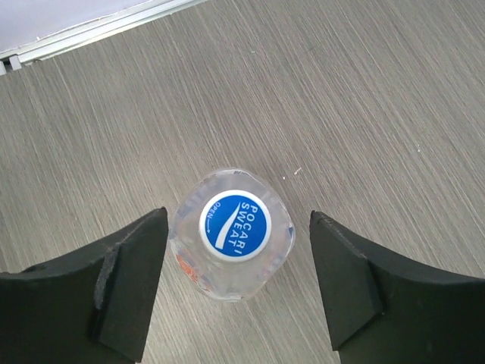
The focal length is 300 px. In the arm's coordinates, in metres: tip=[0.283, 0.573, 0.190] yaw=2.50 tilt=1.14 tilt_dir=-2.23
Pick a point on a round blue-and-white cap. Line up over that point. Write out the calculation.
Round blue-and-white cap: pixel (235, 223)
Spot straight below the gripper: (238, 217)
Gap right in the picture ≈ -0.002 m
Gap up in the picture ≈ -0.008 m
Picture right, in the arm's axes = (cos(yaw), sin(yaw)) = (cos(2.50), sin(2.50)) = (-0.801, 0.598)
Picture up, in the arm's axes = (-sin(yaw), cos(yaw)) = (-0.598, -0.801)
Move = gap right × picture right + gap up × picture up = -0.002 × (-0.801, 0.598) + (-0.008) × (-0.598, -0.801) = (0.006, 0.005) m
Target = tip + move = (0.283, 0.573) + (0.006, 0.005) = (0.289, 0.578) m
Length of the move = √(0.006² + 0.005²) = 0.008 m
Lined up to begin with (within 0.02 m)? 0.008 < 0.02, so yes
